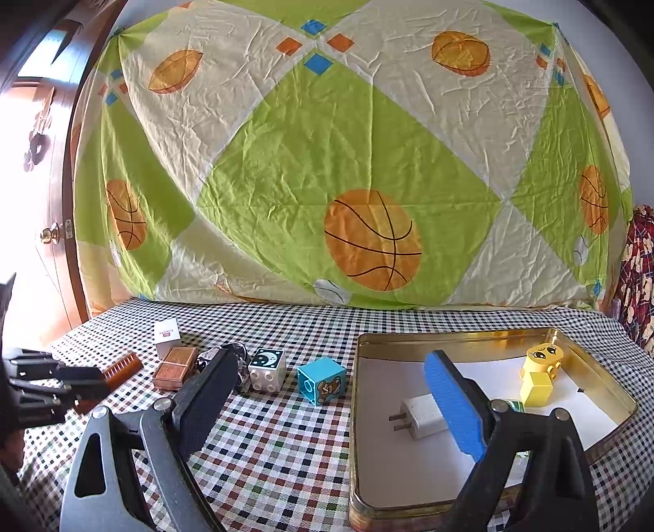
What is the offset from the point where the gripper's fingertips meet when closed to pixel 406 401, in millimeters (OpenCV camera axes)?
(66, 70, 69)

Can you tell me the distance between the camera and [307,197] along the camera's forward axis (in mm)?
372

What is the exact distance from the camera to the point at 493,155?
325 millimetres

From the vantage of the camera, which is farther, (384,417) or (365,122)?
(365,122)

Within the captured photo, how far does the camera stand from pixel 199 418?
7.0 cm

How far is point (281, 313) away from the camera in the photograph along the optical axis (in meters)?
0.436

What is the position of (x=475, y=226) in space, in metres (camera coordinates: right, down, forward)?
(0.244, -0.091, 0.363)

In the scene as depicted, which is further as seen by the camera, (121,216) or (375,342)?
(121,216)

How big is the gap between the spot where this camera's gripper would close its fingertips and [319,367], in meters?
0.127

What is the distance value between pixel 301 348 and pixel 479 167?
15.91 inches

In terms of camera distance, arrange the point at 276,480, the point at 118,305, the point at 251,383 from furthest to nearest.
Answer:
the point at 118,305
the point at 251,383
the point at 276,480

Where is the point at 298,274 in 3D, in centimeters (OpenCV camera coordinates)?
(-5.4, -1.2, 42.7)

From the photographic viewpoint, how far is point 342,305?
458 millimetres

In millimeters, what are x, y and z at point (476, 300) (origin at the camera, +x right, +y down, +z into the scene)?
(270, 35, 408)

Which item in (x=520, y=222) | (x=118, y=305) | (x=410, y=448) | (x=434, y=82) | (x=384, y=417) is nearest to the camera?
(x=410, y=448)

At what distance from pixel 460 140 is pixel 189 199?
1.613 feet

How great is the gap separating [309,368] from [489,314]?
0.363 meters

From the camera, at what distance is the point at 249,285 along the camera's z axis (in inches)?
17.90

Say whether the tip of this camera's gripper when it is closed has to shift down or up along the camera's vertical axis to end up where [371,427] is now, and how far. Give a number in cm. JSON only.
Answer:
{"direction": "down", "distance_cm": 9.2}

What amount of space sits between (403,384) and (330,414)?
3.36 inches

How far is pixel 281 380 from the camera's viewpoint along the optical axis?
25.3 centimetres

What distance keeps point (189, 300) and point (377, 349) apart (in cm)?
38.7

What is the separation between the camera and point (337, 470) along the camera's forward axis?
0.155 meters

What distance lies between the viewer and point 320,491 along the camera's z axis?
13.5cm

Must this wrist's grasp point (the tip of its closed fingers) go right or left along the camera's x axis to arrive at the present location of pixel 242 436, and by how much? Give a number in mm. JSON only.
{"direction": "left", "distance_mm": 79}

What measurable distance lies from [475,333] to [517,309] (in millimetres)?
251

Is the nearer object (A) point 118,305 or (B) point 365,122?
(B) point 365,122
